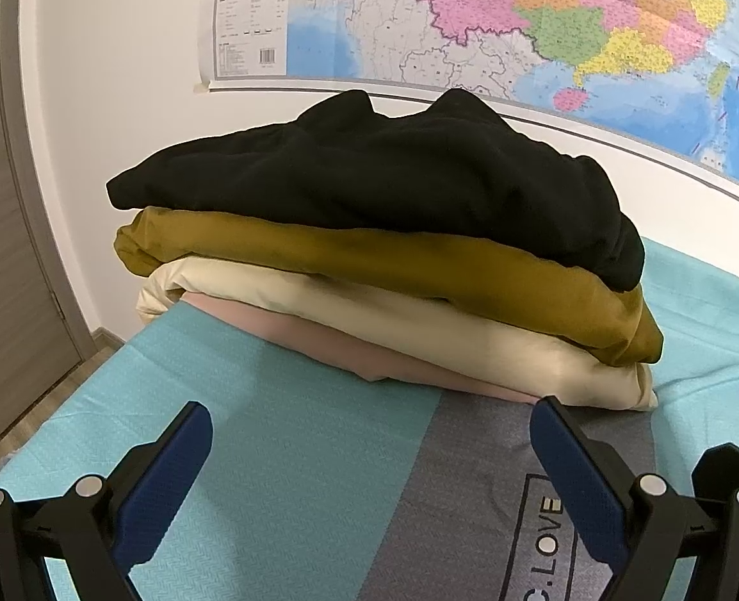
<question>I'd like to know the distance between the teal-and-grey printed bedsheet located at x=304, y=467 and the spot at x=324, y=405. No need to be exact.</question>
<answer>46 mm</answer>
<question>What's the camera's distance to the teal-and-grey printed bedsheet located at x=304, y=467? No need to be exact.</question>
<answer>204 mm</answer>
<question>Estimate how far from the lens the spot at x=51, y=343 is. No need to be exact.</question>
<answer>965 mm</answer>
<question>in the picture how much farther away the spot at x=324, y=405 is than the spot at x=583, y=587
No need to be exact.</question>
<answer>98 mm</answer>
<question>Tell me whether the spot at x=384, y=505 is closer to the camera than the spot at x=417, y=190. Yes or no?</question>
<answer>yes</answer>
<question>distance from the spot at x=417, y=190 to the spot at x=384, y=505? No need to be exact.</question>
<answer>180 mm</answer>
